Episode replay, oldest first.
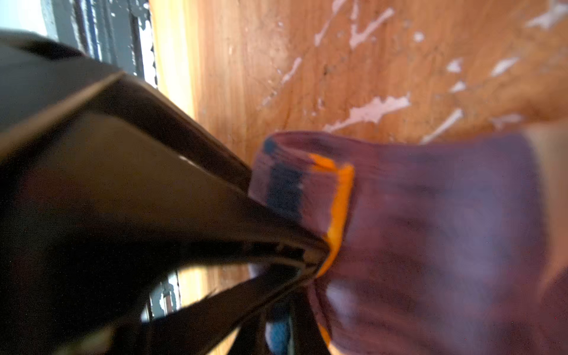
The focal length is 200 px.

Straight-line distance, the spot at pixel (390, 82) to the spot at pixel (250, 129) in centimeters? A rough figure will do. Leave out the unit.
6
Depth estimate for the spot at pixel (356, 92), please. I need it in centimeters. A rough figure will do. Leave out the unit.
8
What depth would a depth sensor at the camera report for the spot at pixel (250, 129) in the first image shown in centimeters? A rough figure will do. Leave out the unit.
10
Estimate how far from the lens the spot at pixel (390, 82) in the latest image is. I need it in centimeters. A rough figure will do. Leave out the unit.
7
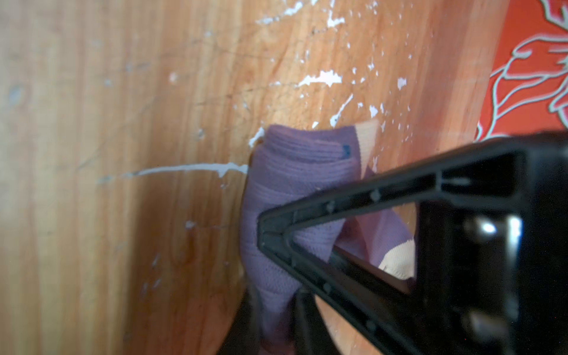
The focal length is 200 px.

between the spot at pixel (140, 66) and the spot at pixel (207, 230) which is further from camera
spot at pixel (207, 230)
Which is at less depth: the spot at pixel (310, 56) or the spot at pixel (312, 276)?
spot at pixel (312, 276)
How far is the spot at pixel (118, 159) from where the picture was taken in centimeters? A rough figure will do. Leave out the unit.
6
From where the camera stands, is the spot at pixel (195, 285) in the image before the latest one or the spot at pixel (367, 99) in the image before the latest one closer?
spot at pixel (367, 99) in the image before the latest one
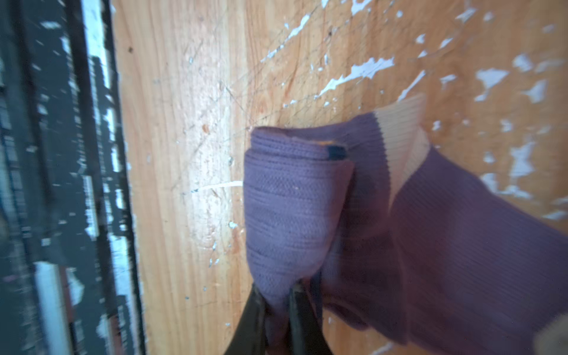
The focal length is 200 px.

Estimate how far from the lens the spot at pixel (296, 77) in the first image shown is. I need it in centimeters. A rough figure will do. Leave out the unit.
9
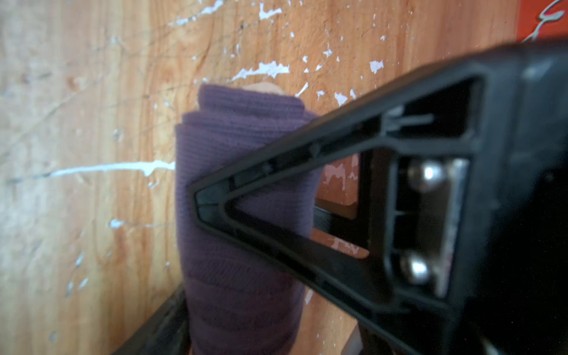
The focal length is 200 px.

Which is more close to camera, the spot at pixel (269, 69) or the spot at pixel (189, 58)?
spot at pixel (189, 58)
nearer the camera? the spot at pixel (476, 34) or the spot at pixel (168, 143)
spot at pixel (168, 143)
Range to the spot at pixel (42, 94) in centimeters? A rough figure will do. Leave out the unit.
7
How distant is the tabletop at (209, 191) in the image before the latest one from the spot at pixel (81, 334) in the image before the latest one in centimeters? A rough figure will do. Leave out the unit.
13
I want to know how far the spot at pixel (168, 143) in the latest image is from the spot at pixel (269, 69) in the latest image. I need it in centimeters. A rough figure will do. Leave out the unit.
7
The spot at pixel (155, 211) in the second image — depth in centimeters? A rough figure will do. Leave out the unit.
7
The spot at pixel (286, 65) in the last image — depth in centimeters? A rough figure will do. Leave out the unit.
12
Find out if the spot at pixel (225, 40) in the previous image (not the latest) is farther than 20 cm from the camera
no
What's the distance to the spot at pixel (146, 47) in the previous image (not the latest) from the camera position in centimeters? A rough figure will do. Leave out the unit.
10
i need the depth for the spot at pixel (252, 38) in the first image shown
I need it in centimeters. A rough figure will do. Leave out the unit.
9
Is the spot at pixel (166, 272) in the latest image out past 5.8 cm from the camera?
yes
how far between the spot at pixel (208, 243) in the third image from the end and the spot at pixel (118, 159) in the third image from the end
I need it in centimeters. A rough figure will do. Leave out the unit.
5
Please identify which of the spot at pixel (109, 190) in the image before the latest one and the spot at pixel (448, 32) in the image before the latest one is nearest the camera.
spot at pixel (448, 32) in the image before the latest one
